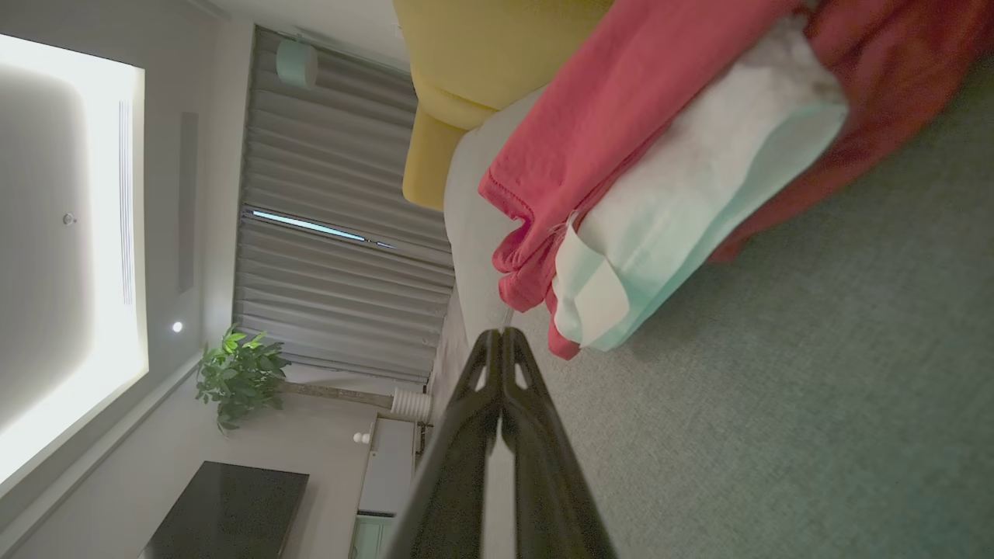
How much distance separates the camera from the cloth at x=757, y=126, in m? Answer: The cloth at x=757, y=126 appears at a camera distance of 0.10 meters.
Say how far the plant at x=239, y=373 is from the cloth at x=757, y=126. Answer in m. Answer: Going straight from the plant at x=239, y=373 to the cloth at x=757, y=126 covers 3.66 meters.
